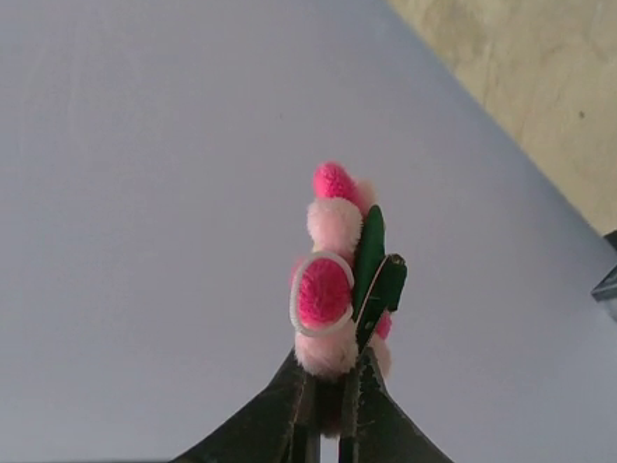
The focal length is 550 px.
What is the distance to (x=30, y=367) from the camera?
309 millimetres

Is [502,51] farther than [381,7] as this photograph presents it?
No

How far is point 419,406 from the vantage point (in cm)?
31.5

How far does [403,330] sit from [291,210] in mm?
99

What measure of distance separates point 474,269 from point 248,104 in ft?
0.575

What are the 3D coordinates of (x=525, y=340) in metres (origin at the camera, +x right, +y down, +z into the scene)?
(0.136, 0.068, 0.326)

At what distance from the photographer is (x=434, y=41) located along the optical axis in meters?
0.337

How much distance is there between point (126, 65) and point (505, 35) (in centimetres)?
22.5

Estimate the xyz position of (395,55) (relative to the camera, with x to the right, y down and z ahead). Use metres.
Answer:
(0.057, -0.116, 0.357)

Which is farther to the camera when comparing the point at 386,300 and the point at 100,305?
the point at 100,305

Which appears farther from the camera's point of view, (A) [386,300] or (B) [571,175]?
(B) [571,175]

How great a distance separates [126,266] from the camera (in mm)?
323

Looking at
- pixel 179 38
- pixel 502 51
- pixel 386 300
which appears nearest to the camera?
pixel 386 300

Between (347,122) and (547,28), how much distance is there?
0.132 m

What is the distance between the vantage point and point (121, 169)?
0.335 m

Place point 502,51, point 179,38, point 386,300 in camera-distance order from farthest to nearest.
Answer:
point 179,38
point 502,51
point 386,300

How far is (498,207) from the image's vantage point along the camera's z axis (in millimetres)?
341

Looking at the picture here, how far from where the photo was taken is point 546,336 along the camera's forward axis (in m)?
0.328

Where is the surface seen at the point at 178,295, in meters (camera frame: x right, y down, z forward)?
(-0.074, 0.037, 0.321)

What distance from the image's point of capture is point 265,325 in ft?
1.051

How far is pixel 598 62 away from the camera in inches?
9.64

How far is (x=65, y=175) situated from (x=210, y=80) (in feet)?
0.336

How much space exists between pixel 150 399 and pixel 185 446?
33 millimetres
